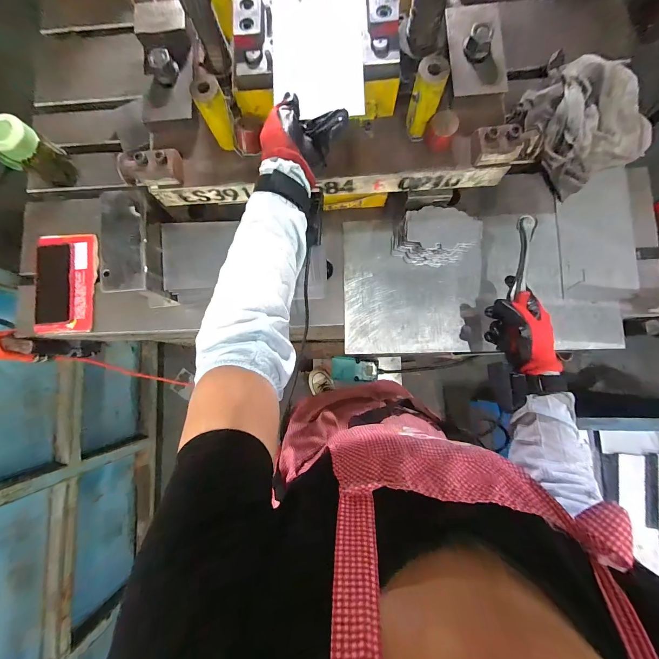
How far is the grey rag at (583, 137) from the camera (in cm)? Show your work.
Opposite edges: (526, 132), (636, 76)
Real size ≈ 22.7 cm
Apparent size = sqrt((636 - 526)^2 + (132 - 76)^2) = 123 px
Focal length ≈ 310 px
Distance from the camera = focal length * real size / apparent size = 310 * 22.7 / 123 = 57.2 cm
